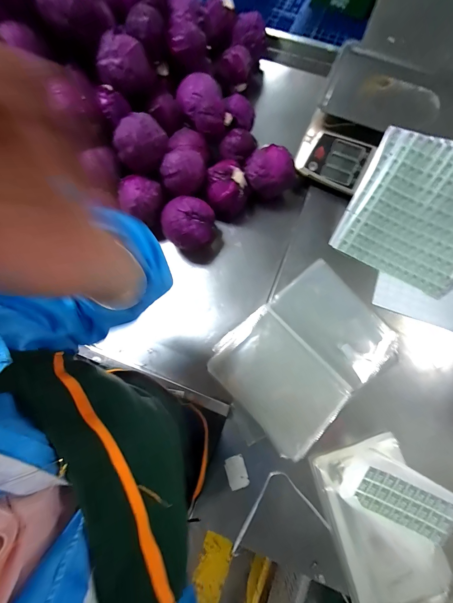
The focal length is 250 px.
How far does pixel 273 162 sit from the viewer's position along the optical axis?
0.578 m

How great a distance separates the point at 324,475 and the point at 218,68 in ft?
3.746

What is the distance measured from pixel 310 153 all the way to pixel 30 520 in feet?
2.645

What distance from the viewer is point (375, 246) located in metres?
0.622

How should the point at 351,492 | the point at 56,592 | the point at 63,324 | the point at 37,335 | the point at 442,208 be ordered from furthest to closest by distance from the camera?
the point at 442,208, the point at 351,492, the point at 63,324, the point at 37,335, the point at 56,592

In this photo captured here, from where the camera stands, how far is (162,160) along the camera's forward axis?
1.890 feet

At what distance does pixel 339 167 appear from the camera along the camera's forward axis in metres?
0.649

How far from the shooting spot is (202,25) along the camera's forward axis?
698 millimetres

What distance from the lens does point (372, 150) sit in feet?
2.014

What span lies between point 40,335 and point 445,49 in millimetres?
1640

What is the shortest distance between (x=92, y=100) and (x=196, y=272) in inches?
16.78

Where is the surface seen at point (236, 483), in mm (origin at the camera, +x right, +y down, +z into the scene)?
(19, 361, 499)

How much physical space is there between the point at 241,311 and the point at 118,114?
55.4 cm

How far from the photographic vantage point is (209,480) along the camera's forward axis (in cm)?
49.4

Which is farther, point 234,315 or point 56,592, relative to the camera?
point 234,315

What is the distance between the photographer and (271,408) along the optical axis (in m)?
0.526

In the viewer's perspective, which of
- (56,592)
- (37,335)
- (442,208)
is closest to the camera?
(56,592)

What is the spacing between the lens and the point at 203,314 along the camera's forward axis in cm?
62.4

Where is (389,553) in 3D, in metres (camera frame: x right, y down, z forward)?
(0.303, 0.468, 0.467)

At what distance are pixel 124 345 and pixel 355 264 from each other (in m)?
0.602

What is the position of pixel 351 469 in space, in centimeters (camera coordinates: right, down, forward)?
(24.4, 32.8, 49.0)

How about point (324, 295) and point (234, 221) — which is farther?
point (234, 221)

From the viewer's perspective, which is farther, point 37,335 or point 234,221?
point 234,221
